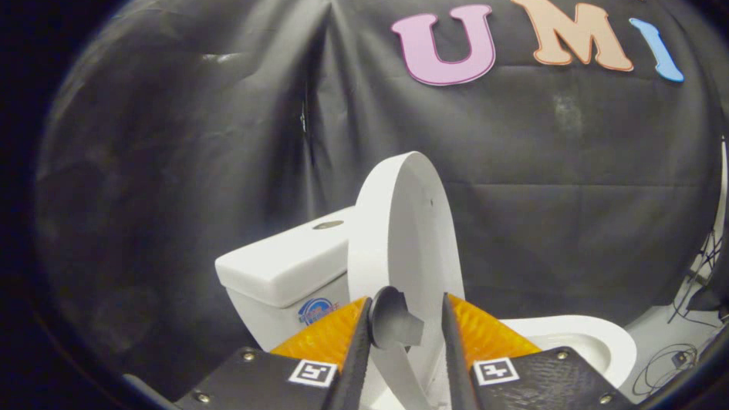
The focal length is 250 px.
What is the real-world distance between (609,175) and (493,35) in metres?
0.594

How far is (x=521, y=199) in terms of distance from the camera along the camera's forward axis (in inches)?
24.18

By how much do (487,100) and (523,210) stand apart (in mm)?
384

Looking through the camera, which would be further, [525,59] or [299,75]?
[299,75]

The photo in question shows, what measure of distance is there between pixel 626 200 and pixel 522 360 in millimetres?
783

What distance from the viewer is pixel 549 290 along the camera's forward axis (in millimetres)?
606

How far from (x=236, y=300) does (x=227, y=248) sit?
35.2 cm

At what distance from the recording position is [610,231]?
47.2cm

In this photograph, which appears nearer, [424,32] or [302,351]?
[302,351]

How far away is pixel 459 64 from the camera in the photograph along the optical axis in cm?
61.1

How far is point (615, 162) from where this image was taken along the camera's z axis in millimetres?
435

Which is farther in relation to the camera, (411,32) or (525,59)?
(411,32)

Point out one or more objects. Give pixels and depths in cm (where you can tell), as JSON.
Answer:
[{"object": "raised toilet lid", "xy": [406, 239]}, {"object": "tank", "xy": [282, 267], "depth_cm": 20.6}, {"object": "black cloth wall", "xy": [221, 109], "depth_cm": 52.5}]

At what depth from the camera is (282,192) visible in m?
0.644

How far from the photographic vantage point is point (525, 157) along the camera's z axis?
585mm

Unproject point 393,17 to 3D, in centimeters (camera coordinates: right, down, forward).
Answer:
(5.8, -76.6, 65.8)

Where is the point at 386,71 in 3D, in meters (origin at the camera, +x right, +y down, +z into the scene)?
(0.051, -0.513, 0.737)

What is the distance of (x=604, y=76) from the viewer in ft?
1.230
